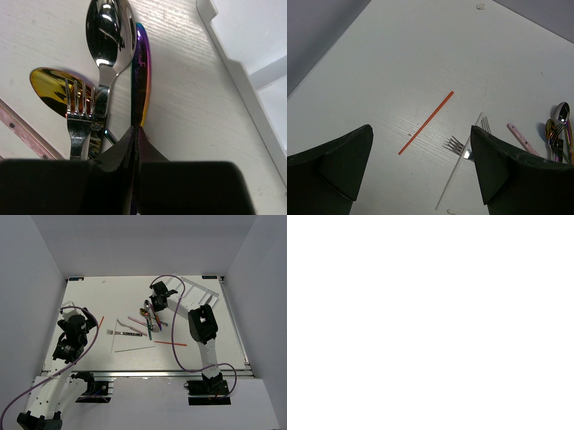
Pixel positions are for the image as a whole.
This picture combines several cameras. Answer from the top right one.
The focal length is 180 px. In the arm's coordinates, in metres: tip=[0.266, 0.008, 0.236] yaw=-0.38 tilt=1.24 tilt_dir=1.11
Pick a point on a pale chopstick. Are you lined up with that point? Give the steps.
Pale chopstick: pixel (457, 165)
Spot straight below the gripper: (401, 154)
Error right in the picture ≈ 0.120 m
Error up in the picture ≈ -0.019 m
Picture right, in the arm's axes = (cos(yaw), sin(yaw)) = (cos(-0.38), sin(-0.38)) = (0.929, -0.371)
Picture up, in the arm's axes = (-sin(yaw), cos(yaw)) = (0.371, 0.929)
Move = error right × picture right + error up × picture up = 0.120 × (0.929, -0.371) + (-0.019) × (0.371, 0.929) = (0.104, -0.062) m
Target = tip + move = (0.266, 0.008) + (0.104, -0.062) = (0.370, -0.054) m
Distance to move = √(0.104² + (-0.062)²) = 0.121 m
Lined up (within 0.02 m)? 0.121 ≥ 0.02, so no
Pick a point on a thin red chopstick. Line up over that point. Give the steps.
Thin red chopstick: pixel (426, 122)
Spot straight below the gripper: (401, 154)
Error right in the picture ≈ 0.051 m
Error up in the picture ≈ 0.069 m
Picture right, in the arm's axes = (cos(yaw), sin(yaw)) = (cos(-0.38), sin(-0.38)) = (0.929, -0.371)
Picture up, in the arm's axes = (-sin(yaw), cos(yaw)) = (0.371, 0.929)
Move = error right × picture right + error up × picture up = 0.051 × (0.929, -0.371) + 0.069 × (0.371, 0.929) = (0.073, 0.045) m
Target = tip + move = (0.266, 0.008) + (0.073, 0.045) = (0.339, 0.053) m
Distance to move = √(0.073² + 0.045²) = 0.086 m
Already lined up (within 0.02 m)? 0.086 ≥ 0.02, so no
